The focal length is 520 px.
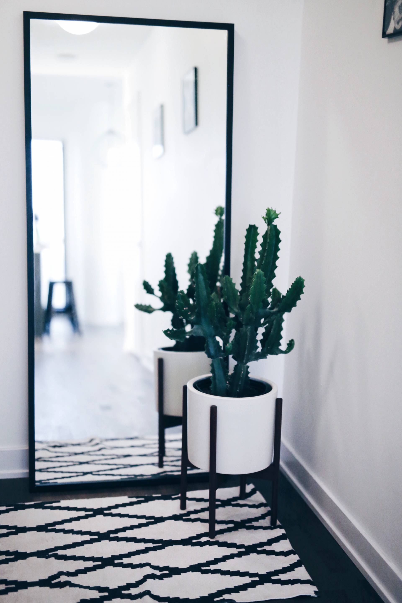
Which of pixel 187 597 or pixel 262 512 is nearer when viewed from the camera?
pixel 187 597

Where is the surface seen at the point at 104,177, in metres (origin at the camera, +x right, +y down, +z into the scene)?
(-0.41, -0.52, 2.19)

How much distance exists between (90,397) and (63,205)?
827 millimetres

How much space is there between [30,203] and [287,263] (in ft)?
3.41

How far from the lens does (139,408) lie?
2.36m

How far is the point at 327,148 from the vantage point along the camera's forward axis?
179 centimetres

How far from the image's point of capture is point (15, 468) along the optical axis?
2084mm

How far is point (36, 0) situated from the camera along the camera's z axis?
1.83m

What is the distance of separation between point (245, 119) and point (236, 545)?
1.55 meters

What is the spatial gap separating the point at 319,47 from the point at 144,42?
0.65 metres

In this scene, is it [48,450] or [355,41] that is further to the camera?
[48,450]

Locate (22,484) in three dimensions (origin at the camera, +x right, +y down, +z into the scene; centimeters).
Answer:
(-71, 72, 204)

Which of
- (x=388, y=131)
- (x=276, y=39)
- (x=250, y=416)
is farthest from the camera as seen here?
(x=276, y=39)

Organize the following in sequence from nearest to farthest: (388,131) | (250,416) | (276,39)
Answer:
(388,131)
(250,416)
(276,39)

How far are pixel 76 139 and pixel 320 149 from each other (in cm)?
97

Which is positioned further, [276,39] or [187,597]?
[276,39]

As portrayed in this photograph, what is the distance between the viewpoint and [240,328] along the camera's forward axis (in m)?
1.74

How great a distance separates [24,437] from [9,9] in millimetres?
1602

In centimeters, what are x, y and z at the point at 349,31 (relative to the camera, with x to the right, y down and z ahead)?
(47, -85, 163)

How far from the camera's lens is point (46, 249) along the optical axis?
204 cm

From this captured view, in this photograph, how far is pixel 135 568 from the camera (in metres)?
1.53

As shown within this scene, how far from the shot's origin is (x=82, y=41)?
193cm

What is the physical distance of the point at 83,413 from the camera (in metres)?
2.25
